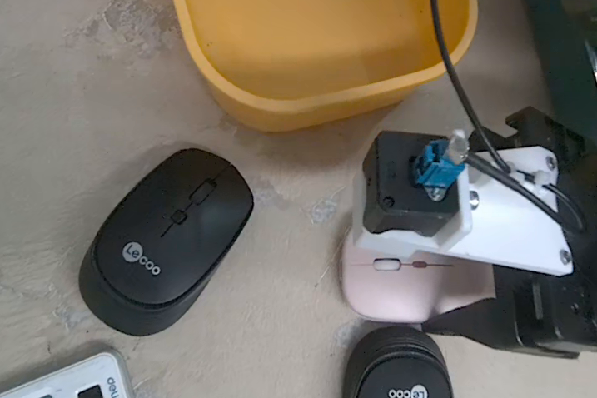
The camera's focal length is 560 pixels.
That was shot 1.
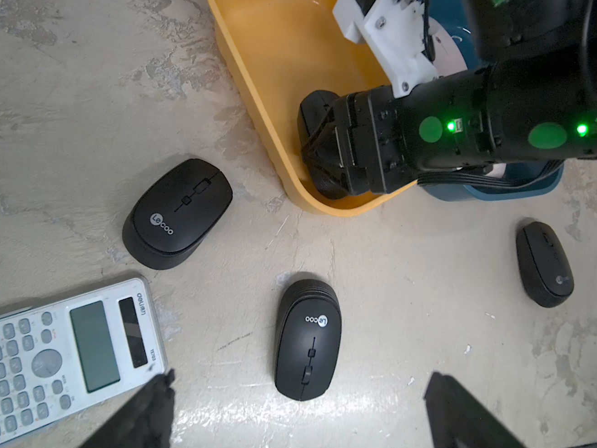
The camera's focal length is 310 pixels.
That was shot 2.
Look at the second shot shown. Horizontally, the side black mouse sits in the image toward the right.
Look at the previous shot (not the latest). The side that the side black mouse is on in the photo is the left.
